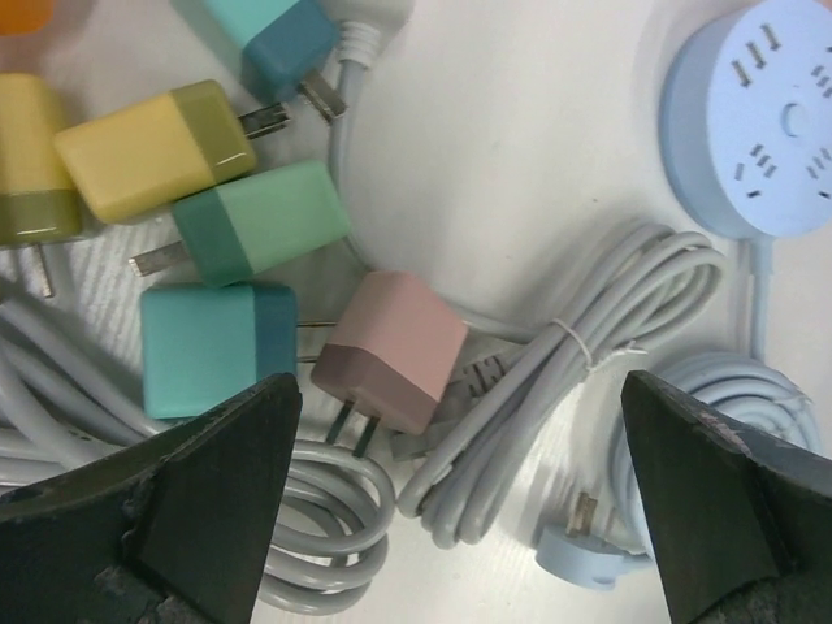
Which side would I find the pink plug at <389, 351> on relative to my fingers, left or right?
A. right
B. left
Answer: B.
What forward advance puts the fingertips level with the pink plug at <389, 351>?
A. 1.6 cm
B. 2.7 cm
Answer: B.
